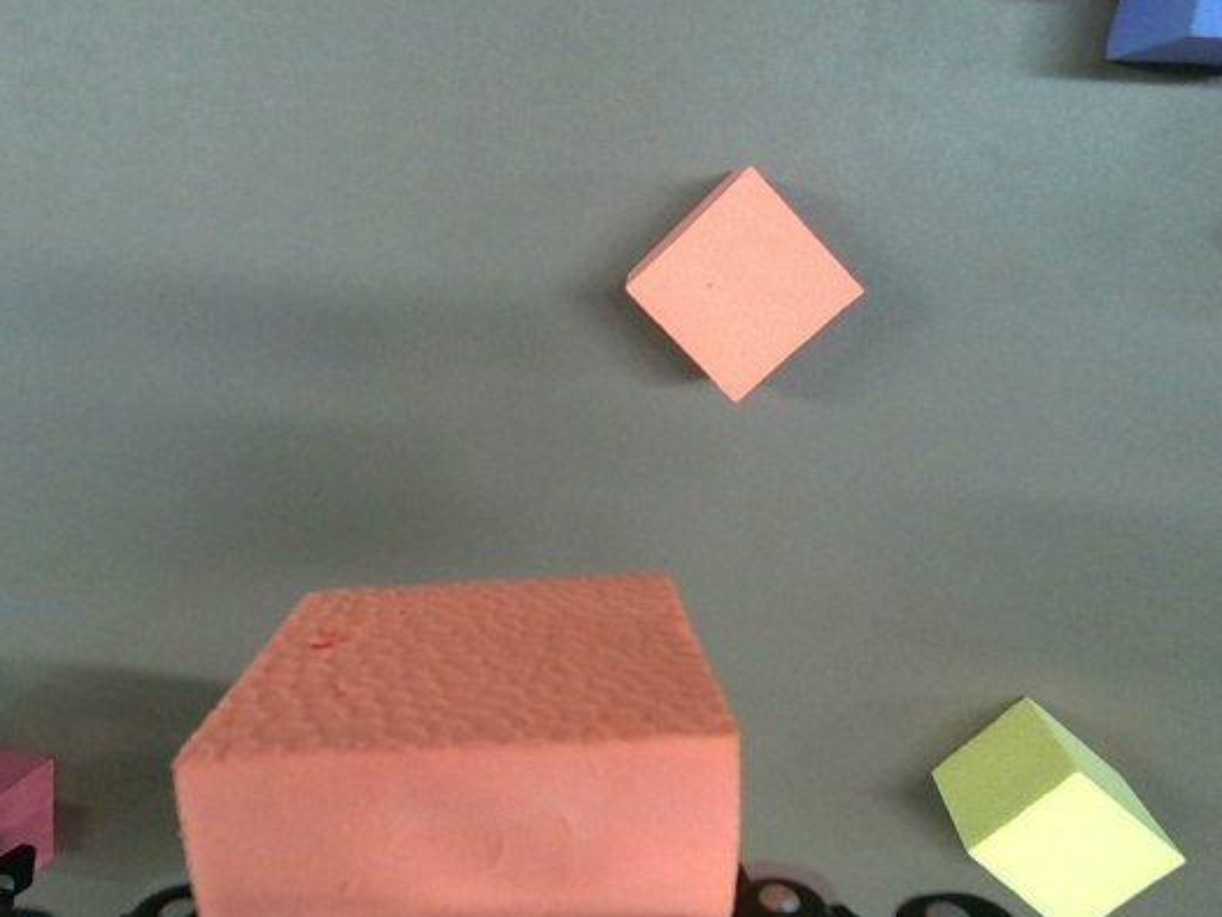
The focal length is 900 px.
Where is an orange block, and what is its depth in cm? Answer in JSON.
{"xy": [741, 282], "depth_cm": 31.4}
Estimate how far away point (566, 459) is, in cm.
40.3
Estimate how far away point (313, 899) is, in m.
0.095
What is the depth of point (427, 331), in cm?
39.2
